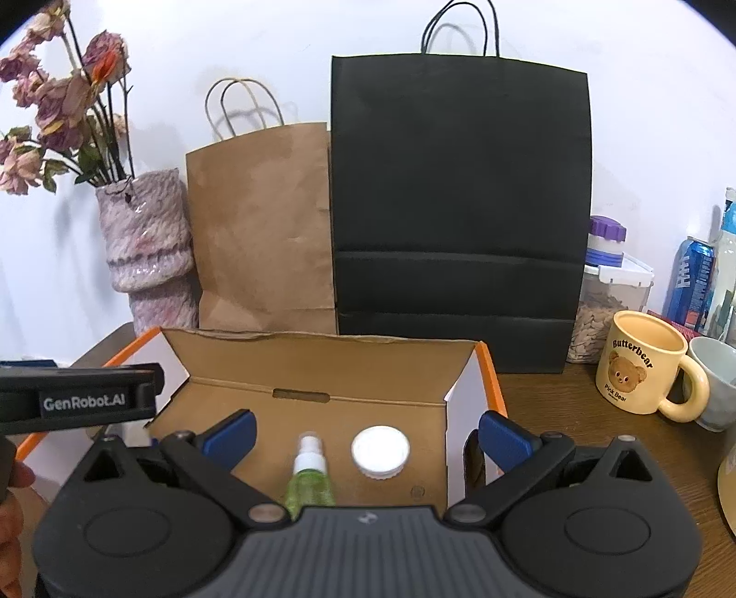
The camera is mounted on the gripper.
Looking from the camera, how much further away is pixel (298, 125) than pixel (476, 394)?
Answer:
About 8.5 centimetres.
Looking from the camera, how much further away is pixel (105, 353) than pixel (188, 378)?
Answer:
About 6.8 centimetres.
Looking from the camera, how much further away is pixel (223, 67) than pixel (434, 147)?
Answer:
About 6.2 centimetres.
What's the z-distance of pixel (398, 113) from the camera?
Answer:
About 26.5 centimetres.
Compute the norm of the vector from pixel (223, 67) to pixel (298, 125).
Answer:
About 18.5 centimetres.
